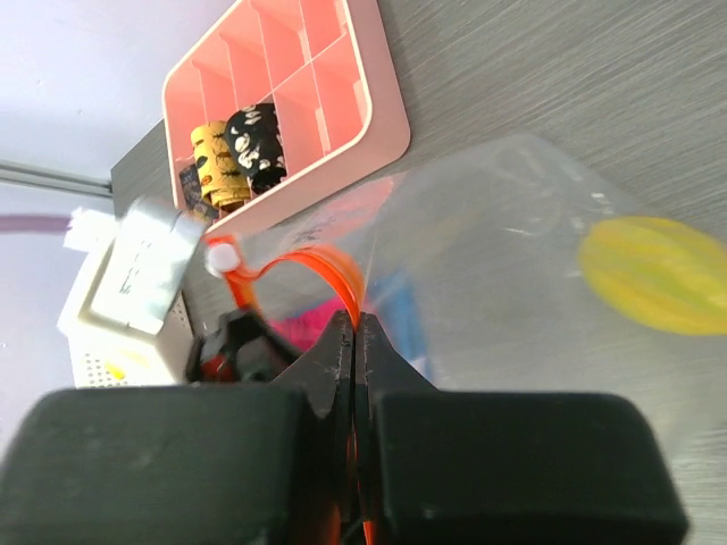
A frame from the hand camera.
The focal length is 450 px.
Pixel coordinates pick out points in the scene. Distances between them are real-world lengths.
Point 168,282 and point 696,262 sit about 33 centimeters from each other.
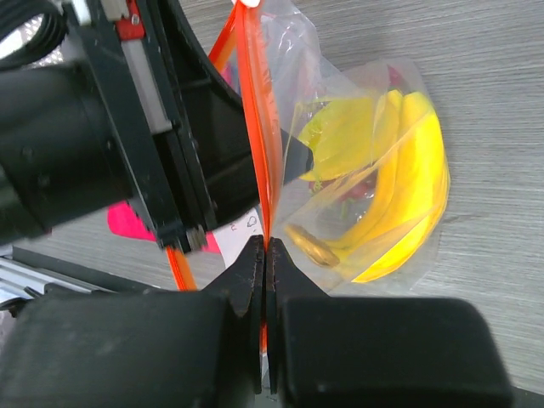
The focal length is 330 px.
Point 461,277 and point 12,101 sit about 35 centimeters from each other.
